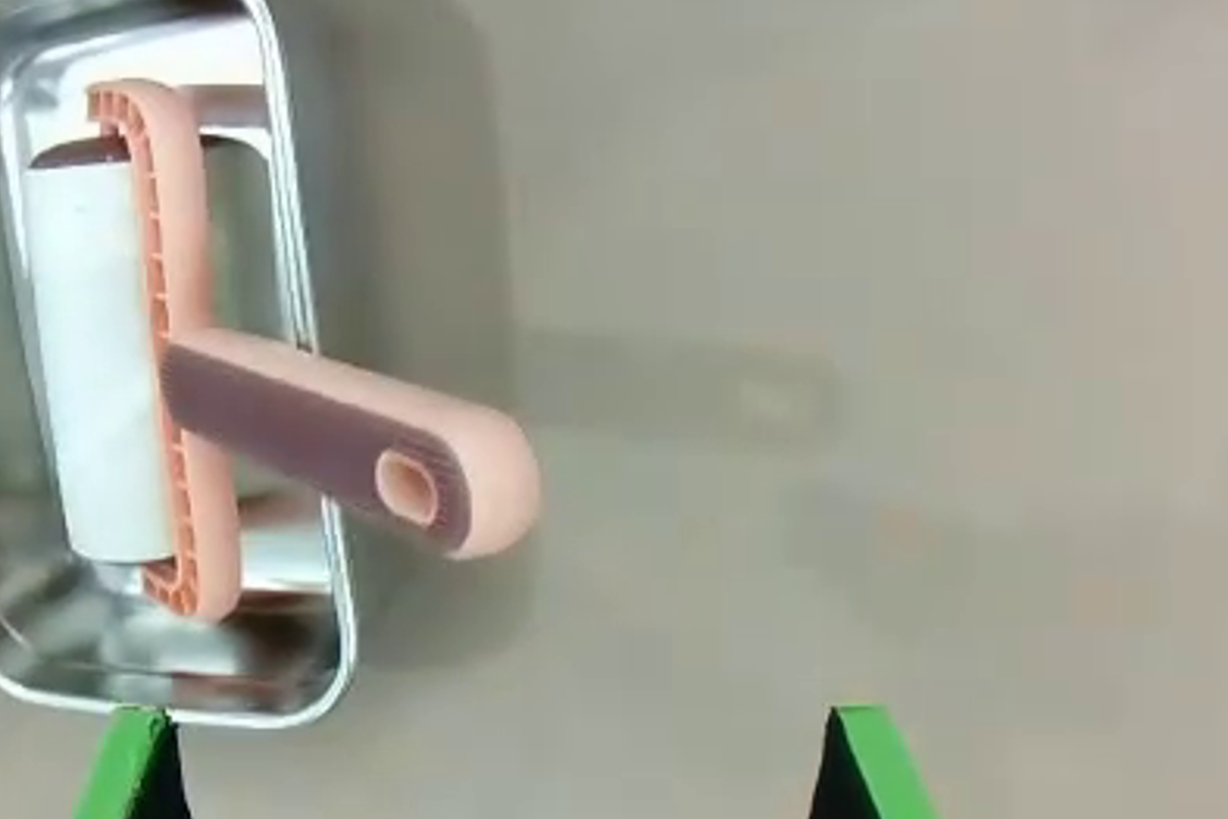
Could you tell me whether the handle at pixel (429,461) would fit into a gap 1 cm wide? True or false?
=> false
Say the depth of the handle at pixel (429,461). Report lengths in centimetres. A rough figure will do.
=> 18 cm
